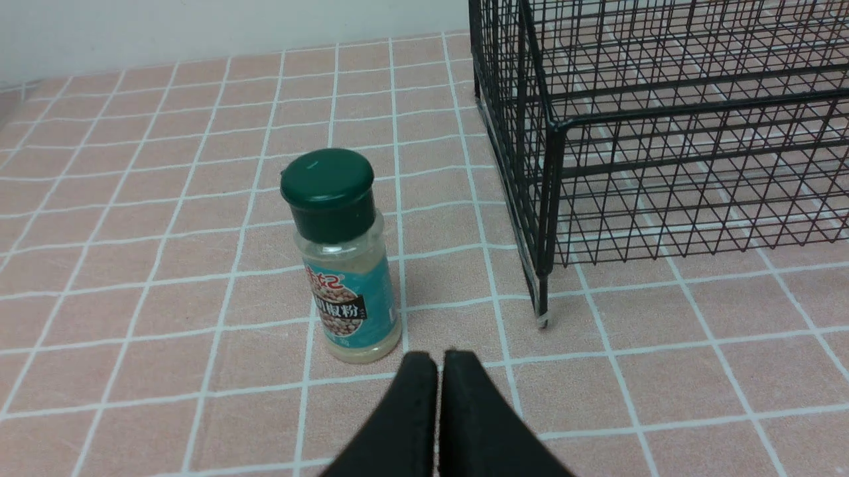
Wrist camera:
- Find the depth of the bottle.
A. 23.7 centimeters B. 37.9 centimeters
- A. 23.7 centimeters
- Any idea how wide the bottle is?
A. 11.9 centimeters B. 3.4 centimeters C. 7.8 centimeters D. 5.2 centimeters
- B. 3.4 centimeters
